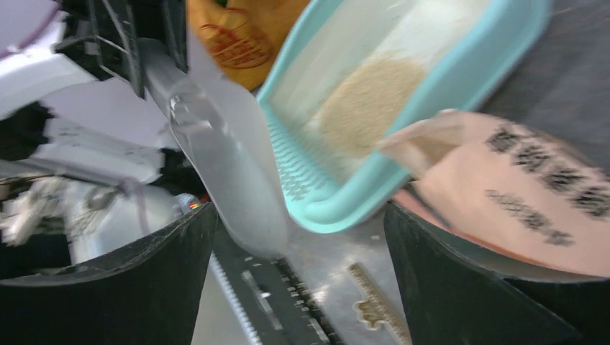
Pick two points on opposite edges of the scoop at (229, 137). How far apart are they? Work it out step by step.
True span ≈ 4.9 cm
Edges: (190, 160), (265, 117)
Apparent span = √((265 − 190)² + (160 − 117)²) = 86 px
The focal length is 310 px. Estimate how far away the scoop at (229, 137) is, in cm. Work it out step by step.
Distance from the camera = focal length × true span ÷ apparent span = 310 × 4.9 ÷ 86 = 17.7 cm
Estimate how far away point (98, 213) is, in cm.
100.5
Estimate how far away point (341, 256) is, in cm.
52.8
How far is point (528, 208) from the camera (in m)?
0.253
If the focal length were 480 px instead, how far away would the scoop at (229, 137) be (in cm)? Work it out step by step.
Distance from the camera = focal length × true span ÷ apparent span = 480 × 4.9 ÷ 86 = 27.3 cm
